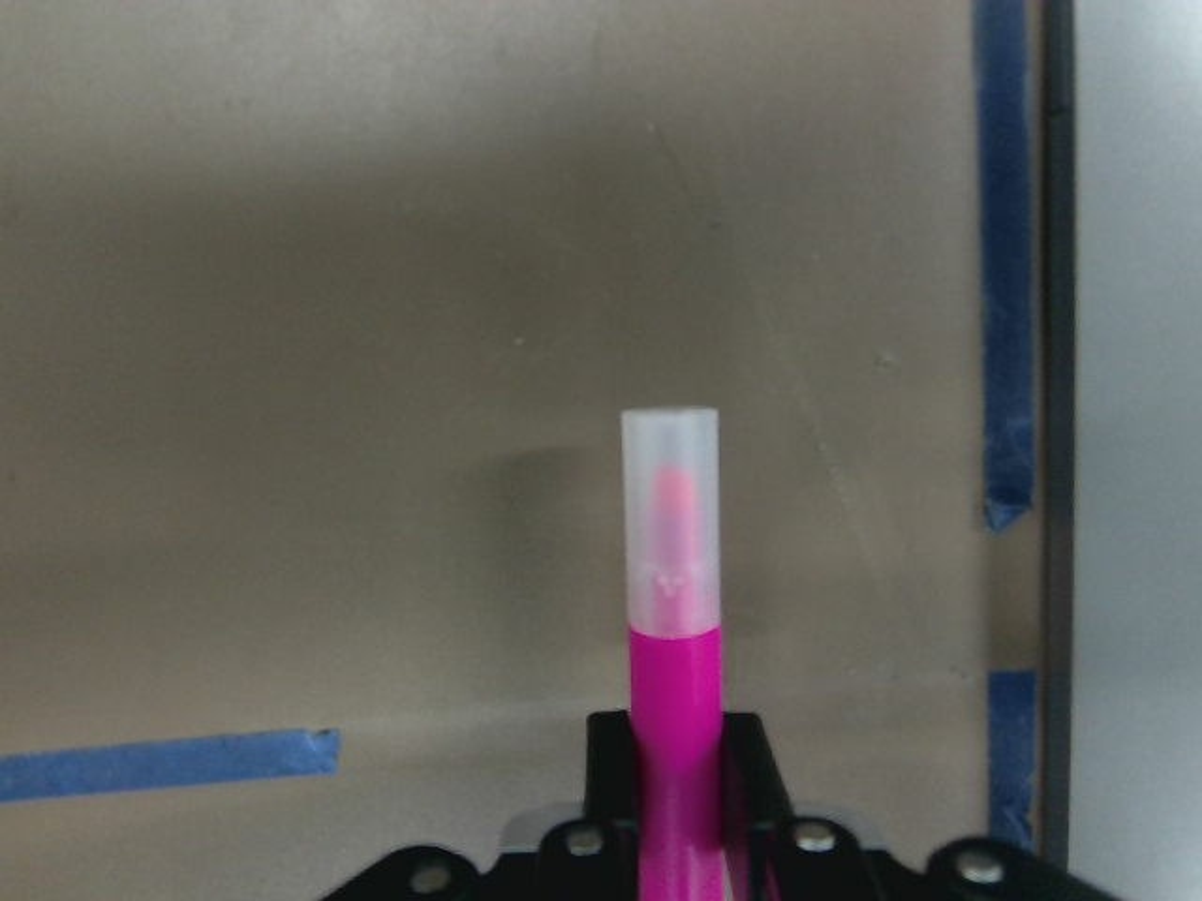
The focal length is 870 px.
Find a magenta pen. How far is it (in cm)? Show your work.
Pixel: (669, 445)
Edge pixels: (630, 655), (720, 653)
Size in pixels = sqrt((720 - 630)^2 + (655 - 653)^2) = 90 px
Actual size ≈ 1.5 cm
Distance = focal length * actual size / size in pixels = 870 * 1.5 / 90 = 14.5 cm
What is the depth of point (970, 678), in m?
0.18
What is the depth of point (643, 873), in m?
0.15
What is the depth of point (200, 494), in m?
0.17
